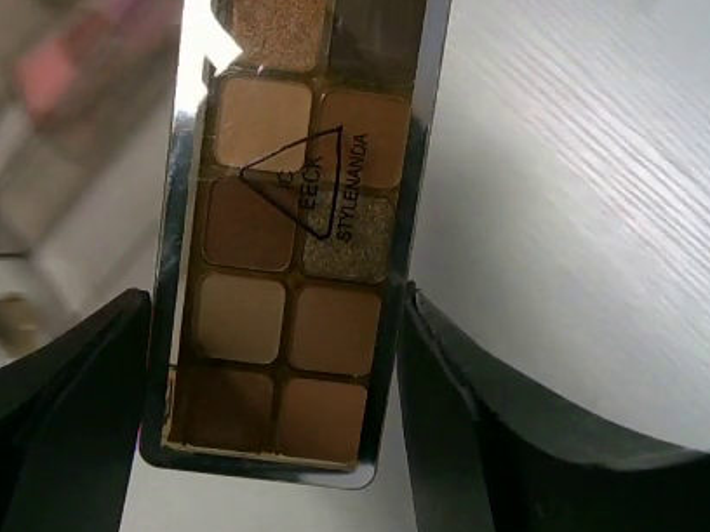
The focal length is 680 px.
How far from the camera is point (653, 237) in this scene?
0.275 meters

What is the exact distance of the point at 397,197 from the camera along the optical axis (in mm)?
135

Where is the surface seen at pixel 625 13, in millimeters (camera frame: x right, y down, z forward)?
(109, -102, 276)

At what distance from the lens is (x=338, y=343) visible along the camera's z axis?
139 millimetres

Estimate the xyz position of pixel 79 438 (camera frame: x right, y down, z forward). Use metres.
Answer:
(-0.040, 0.025, 0.096)

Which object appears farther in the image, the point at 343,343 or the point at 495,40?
the point at 495,40

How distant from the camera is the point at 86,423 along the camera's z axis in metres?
0.098

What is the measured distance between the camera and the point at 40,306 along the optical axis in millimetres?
353

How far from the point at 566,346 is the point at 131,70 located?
0.252 m

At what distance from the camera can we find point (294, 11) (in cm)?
12.8

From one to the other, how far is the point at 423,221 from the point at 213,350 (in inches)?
7.14

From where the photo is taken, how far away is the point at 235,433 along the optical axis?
0.139m

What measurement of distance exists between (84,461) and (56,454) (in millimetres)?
12

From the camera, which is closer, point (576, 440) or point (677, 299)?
point (576, 440)

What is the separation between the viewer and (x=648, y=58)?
0.900 feet

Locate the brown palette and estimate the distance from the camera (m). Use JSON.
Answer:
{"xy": [296, 150], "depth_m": 0.133}

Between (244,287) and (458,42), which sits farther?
(458,42)

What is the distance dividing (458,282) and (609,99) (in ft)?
0.317
